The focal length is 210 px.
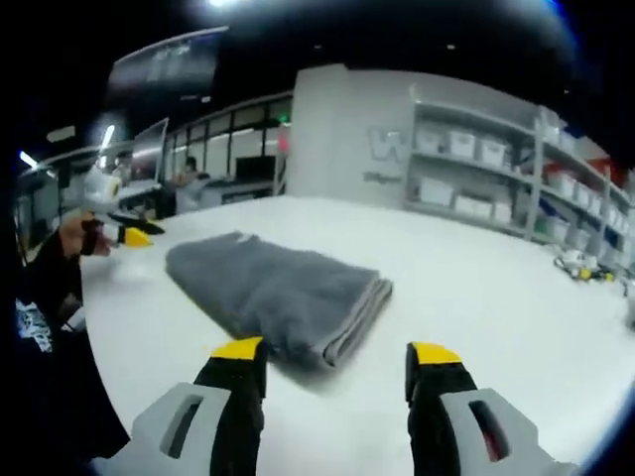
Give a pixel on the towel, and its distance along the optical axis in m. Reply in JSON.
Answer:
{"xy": [274, 292], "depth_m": 0.217}

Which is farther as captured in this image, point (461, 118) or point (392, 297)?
point (461, 118)

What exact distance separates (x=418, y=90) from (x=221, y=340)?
3.241m

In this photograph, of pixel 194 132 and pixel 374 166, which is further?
pixel 194 132

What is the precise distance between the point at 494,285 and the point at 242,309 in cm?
43.6

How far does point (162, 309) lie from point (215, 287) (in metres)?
0.090

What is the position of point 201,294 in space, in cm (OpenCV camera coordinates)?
(-15.3, 5.6, 21.2)

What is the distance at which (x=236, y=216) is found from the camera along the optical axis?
70.3 cm

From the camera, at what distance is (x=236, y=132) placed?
3.970m

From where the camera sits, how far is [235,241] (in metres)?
0.360

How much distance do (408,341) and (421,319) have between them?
0.048 metres

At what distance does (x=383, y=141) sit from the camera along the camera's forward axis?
2.486 meters

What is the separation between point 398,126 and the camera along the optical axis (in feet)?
7.736

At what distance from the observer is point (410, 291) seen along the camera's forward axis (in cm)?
30.3

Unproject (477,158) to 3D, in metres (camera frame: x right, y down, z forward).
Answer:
(1.513, -0.914, 1.631)

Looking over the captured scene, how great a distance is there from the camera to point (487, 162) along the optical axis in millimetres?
1596

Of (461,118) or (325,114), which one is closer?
(461,118)

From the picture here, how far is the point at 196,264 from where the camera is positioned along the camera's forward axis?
269mm
